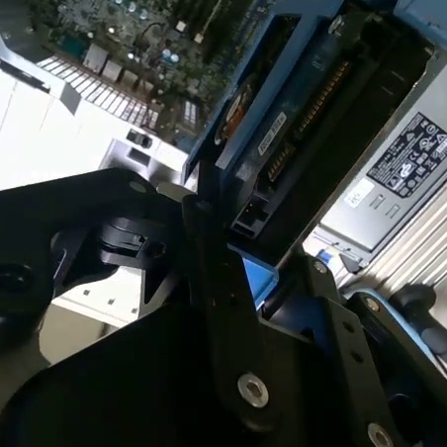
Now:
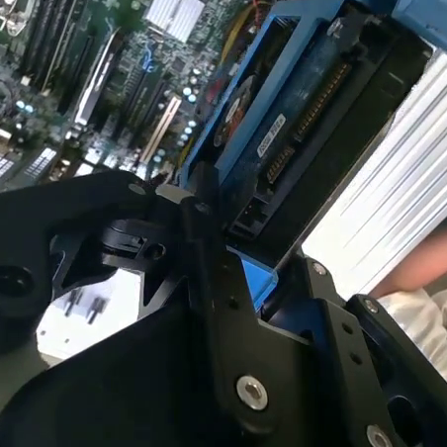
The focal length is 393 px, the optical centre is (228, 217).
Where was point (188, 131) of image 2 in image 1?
hidden
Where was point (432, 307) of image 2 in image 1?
out of view
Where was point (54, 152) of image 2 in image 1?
[194, 106]
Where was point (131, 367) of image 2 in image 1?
on the gripper
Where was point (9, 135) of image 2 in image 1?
[151, 87]
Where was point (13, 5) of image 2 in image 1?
out of view
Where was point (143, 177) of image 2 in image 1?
hidden
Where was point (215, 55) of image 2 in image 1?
hidden
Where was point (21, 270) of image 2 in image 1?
on the gripper
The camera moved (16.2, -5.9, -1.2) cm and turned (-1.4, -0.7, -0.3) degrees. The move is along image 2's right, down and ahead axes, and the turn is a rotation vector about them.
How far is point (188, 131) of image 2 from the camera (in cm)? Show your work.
Match in image 1: hidden, so can't triangulate
Estimated depth ≈ 43.4 cm
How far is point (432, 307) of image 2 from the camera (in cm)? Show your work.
Match in image 1: out of view, so can't triangulate
Estimated depth ≈ 73.5 cm
